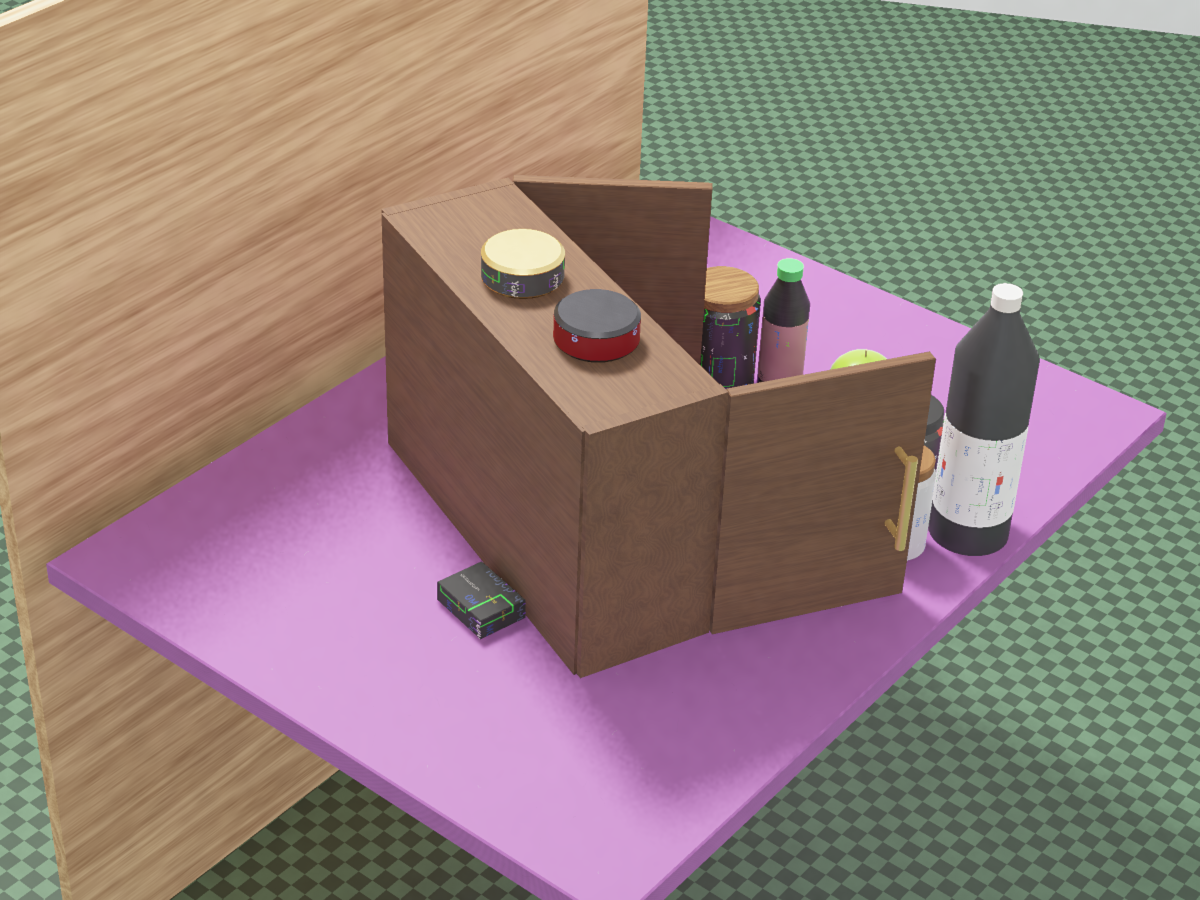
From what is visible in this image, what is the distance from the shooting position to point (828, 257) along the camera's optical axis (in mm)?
4194

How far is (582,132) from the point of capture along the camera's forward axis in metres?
2.94

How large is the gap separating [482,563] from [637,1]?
88.8 centimetres

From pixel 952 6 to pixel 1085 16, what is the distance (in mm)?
290

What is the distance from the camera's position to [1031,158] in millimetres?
4518

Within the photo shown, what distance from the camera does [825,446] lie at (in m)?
2.25

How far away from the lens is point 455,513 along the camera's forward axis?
8.092 feet

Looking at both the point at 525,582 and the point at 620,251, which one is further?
the point at 620,251

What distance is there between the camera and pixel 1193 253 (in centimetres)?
424.7

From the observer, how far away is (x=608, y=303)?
7.302 ft

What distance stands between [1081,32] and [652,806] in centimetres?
324.6

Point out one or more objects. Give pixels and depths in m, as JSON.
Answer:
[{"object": "box", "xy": [481, 600], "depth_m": 2.343}, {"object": "can", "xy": [596, 325], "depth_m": 2.194}]

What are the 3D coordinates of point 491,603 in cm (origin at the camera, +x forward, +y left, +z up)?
(233.9, 11.1, -15.7)

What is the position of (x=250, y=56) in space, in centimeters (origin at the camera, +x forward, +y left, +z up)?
(239.1, 36.6, 41.2)

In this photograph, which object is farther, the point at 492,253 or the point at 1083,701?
the point at 1083,701

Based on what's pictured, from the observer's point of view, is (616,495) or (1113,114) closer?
(616,495)

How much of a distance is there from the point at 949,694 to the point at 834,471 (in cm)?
106.9

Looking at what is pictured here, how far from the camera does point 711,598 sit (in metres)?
2.33
